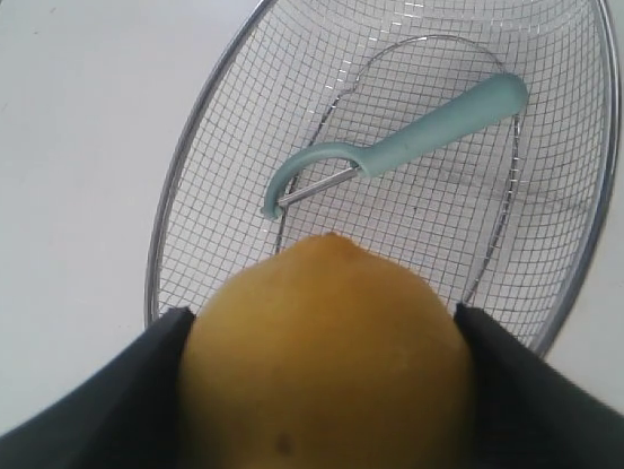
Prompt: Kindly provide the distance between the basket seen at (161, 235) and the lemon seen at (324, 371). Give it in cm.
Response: approx. 22.9 centimetres

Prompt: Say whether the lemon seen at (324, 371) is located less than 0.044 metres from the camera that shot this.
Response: nope

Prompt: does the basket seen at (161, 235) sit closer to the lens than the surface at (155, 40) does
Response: yep

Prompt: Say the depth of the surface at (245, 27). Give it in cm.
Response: approx. 32.0 centimetres

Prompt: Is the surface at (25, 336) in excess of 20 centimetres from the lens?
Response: yep

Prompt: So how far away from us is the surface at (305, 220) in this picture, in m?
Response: approx. 0.340 metres

